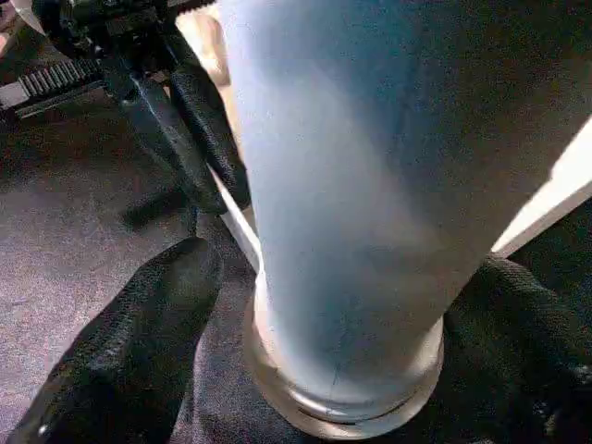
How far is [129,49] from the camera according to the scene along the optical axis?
144 mm

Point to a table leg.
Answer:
(342, 204)
